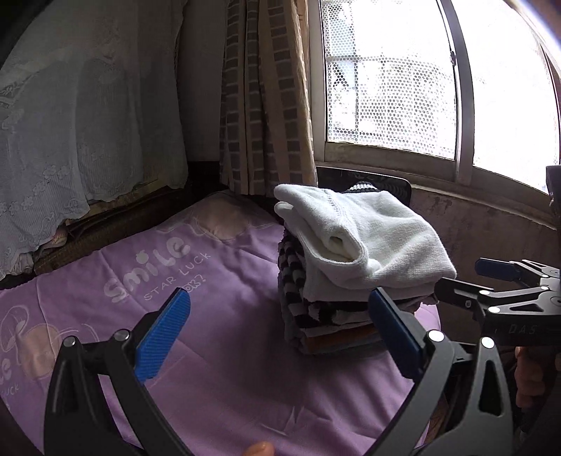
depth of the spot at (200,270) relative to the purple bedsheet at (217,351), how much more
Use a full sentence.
The depth offset of the spot at (200,270) relative to the purple bedsheet at (217,351) is 17.5 centimeters.
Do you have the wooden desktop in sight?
No.
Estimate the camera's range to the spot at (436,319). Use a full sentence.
Along the camera's viewing axis, the spot at (436,319) is 26.1 centimeters out.
